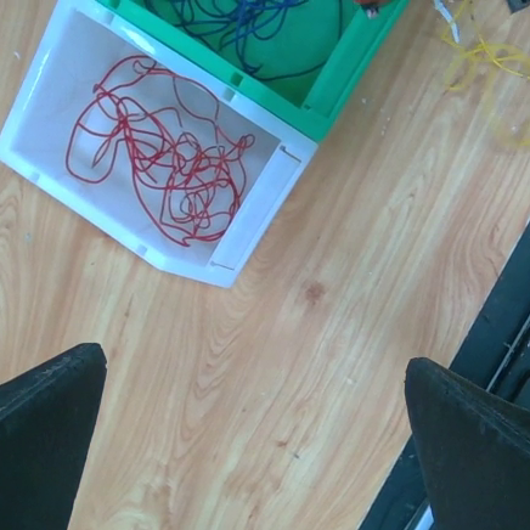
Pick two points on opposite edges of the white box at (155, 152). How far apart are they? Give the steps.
Real span ≈ 18.4 cm
Edges: (28, 72), (268, 224)
Span in the image = sqrt((268 - 28)^2 + (224 - 72)^2) = 284 px
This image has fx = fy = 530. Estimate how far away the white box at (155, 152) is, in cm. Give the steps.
Depth = focal length * real span / span in the image = 530 * 18.4 / 284 = 34.3 cm
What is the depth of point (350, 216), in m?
0.388
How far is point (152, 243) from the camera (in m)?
0.346
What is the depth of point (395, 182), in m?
0.377
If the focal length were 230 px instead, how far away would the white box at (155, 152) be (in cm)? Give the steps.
Depth = focal length * real span / span in the image = 230 * 18.4 / 284 = 14.9 cm
